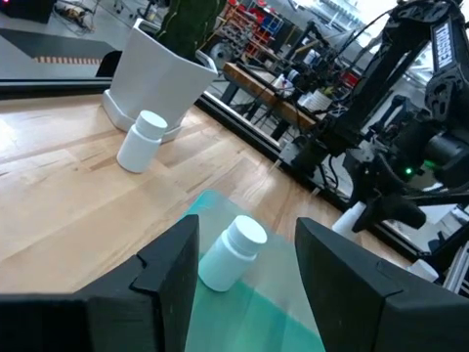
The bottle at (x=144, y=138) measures 39 mm across.
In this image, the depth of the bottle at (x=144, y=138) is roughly 382 mm.
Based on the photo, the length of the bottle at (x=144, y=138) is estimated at 79 mm.
